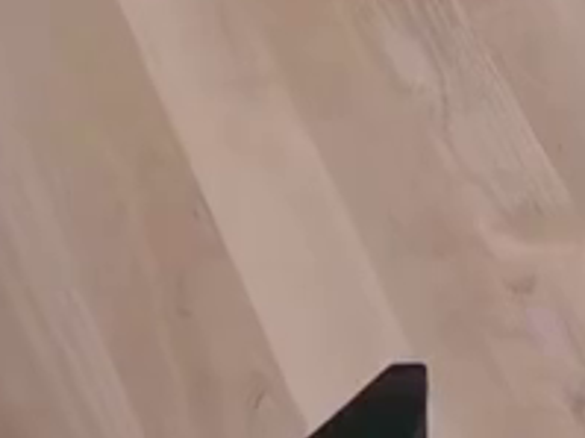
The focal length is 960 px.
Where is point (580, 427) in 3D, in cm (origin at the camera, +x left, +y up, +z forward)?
(-10.3, -7.4, 32.7)

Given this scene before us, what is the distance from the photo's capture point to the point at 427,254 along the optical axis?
34.4 cm

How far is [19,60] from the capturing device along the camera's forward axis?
0.338 m

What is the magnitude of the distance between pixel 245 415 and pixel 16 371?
0.068m

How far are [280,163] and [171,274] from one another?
5.9 cm

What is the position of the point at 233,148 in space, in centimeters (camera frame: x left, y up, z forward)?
(1.9, 2.5, 34.3)

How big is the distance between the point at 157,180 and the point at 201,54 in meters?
0.056

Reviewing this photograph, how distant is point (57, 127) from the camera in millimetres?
330

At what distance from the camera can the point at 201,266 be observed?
12.60 inches

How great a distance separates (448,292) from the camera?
1.111 feet

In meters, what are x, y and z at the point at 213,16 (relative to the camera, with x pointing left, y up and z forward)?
(0.028, 0.076, 0.367)

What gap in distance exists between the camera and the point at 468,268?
345mm

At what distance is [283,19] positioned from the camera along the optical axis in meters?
0.375

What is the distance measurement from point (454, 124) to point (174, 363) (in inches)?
5.79

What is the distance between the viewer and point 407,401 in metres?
0.093

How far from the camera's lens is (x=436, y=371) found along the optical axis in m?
0.323

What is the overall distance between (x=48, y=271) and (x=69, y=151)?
0.044 metres

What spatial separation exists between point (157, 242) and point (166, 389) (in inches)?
1.96
